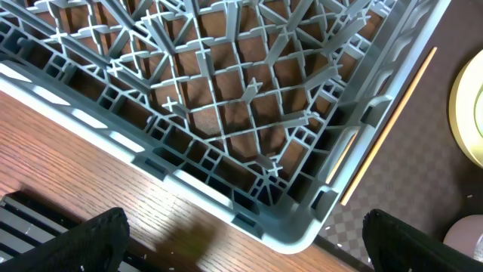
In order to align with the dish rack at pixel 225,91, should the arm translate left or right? left
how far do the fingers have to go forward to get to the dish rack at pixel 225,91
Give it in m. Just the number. 0.221
